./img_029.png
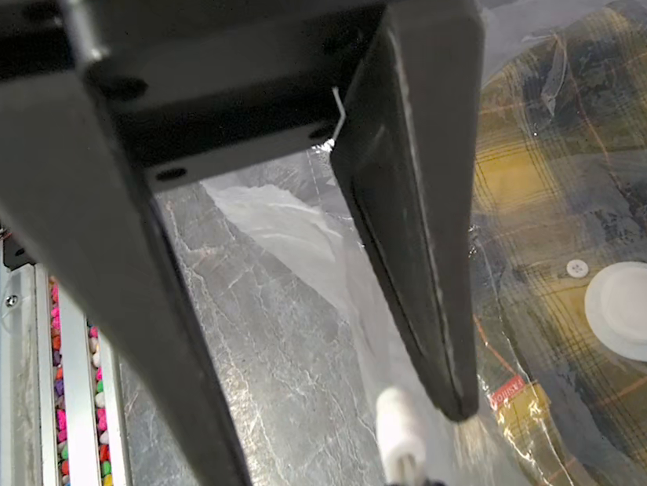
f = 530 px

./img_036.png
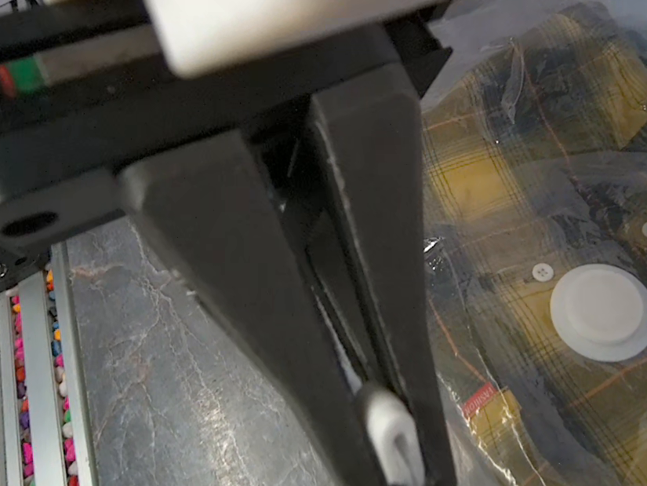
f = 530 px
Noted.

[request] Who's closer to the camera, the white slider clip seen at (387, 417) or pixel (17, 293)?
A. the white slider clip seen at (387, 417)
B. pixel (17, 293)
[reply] A. the white slider clip seen at (387, 417)
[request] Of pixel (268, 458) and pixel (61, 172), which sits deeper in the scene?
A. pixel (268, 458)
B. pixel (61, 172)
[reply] A. pixel (268, 458)
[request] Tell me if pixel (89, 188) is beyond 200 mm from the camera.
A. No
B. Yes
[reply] A. No
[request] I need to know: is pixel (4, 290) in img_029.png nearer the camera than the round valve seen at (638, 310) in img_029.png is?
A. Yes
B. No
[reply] B. No
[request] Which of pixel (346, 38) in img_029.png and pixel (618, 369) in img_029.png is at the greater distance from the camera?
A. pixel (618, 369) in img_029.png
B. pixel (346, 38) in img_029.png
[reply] A. pixel (618, 369) in img_029.png
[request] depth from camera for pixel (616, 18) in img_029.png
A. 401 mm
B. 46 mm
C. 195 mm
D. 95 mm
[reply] A. 401 mm
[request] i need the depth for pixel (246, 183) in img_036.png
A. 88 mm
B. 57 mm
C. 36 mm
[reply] A. 88 mm
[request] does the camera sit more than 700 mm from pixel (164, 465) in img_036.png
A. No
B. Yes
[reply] A. No
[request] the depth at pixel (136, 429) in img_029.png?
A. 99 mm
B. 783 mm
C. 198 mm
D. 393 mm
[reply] D. 393 mm
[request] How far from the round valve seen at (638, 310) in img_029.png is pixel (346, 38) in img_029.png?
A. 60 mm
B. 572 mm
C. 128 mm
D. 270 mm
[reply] D. 270 mm
